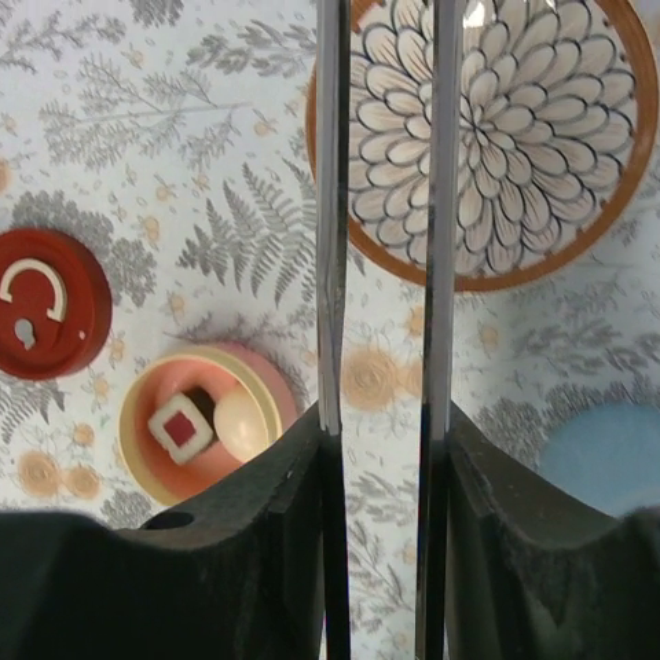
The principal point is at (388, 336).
If the gripper's fingertips are the origin and the axes are the camera's (x right, y down, z forward), what are the white egg's coordinates in cm?
Answer: [-9.7, 3.8, 24.0]
In cm, what are the coordinates of the red lid in a camera-aligned frame (x right, y down, z forward) whose origin is the gripper's fingertip point?
Answer: [-26.1, -5.9, 29.0]
